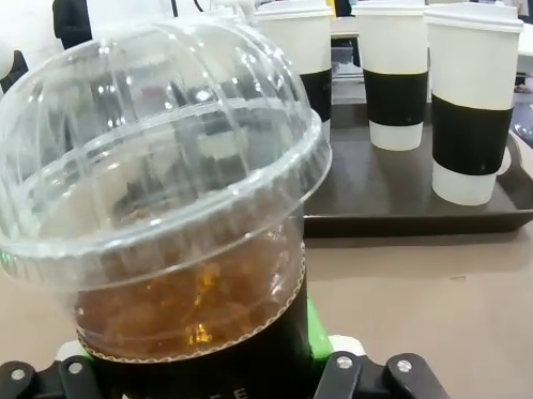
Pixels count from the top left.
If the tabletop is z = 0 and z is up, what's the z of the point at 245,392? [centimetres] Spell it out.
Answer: nine centimetres
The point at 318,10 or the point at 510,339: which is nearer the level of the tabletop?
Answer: the point at 510,339
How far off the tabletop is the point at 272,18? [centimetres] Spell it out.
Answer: sixteen centimetres
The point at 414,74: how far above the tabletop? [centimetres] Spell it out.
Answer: ten centimetres
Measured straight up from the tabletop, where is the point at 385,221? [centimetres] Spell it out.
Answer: two centimetres
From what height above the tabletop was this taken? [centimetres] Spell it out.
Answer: eighteen centimetres
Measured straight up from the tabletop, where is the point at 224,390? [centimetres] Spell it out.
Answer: ten centimetres
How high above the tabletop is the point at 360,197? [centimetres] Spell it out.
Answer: zero centimetres
